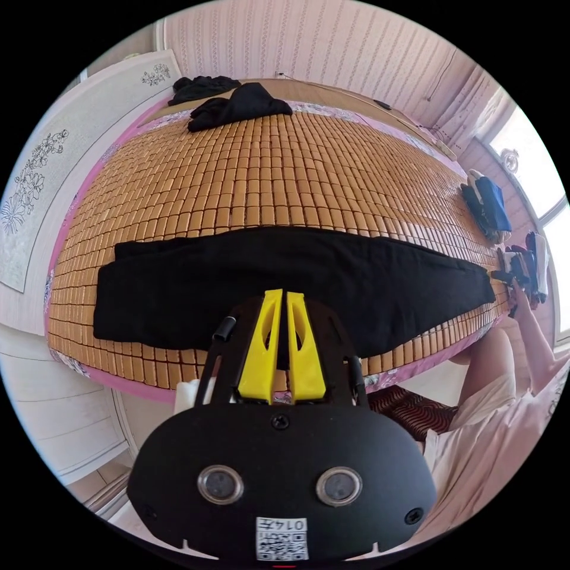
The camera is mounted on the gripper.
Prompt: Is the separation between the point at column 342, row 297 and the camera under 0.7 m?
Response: Yes.

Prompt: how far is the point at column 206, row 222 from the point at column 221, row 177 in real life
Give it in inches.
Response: Around 5.7 in.

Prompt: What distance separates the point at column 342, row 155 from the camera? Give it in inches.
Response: Looks like 16.3 in.

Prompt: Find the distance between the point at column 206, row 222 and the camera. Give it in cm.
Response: Looks like 29.8 cm.

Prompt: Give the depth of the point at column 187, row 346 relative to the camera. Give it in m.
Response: Maybe 0.241 m.

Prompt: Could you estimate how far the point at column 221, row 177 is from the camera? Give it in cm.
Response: That's 33.6 cm.

